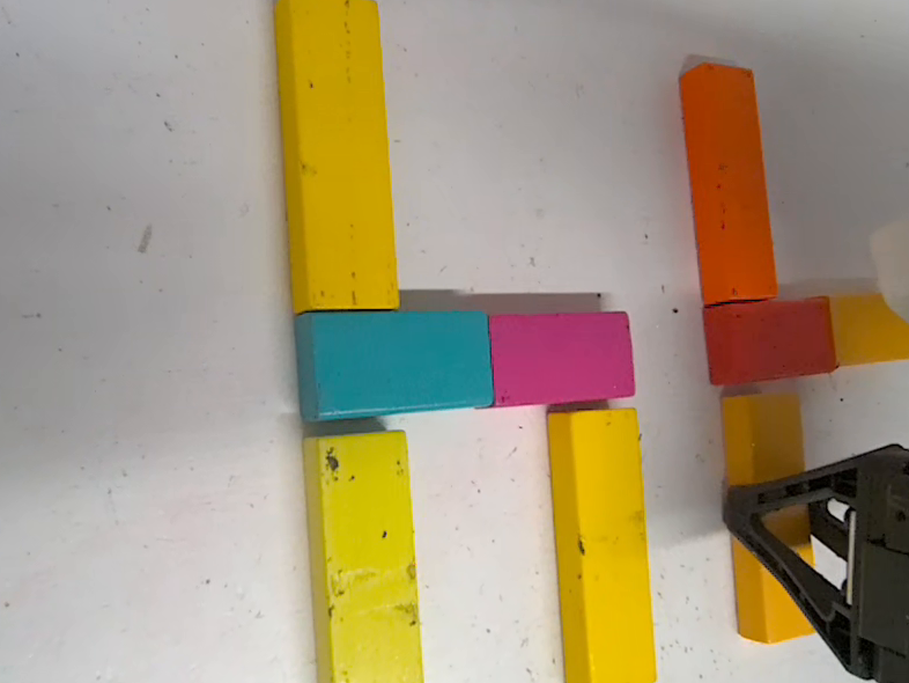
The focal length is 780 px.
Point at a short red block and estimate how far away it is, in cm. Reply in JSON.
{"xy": [769, 342], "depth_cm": 30.7}
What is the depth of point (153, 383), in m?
0.212
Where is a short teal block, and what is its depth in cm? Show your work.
Pixel: (376, 360)
Edges: (298, 367), (490, 353)
Size in the image = √((490 - 298)² + (367 - 353)²) = 193 px
Actual size ≈ 6.0 cm
Depth = focal length × actual size / size in the image = 780 × 6.0 / 193 = 24.2 cm
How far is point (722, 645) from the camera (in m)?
0.303
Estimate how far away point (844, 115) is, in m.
0.362
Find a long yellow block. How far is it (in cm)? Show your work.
Pixel: (353, 467)
Edges: (314, 606), (417, 599)
Size in the image = √((417 - 314)² + (606 - 599)²) = 103 px
Actual size ≈ 3.0 cm
Depth = focal length × actual size / size in the image = 780 × 3.0 / 103 = 22.7 cm
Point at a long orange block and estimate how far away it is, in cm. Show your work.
Pixel: (716, 86)
Edges: (715, 64), (741, 300)
Size in the image = √((741 - 715)² + (300 - 64)²) = 237 px
Actual size ≈ 8.8 cm
Depth = focal length × actual size / size in the image = 780 × 8.8 / 237 = 29.0 cm
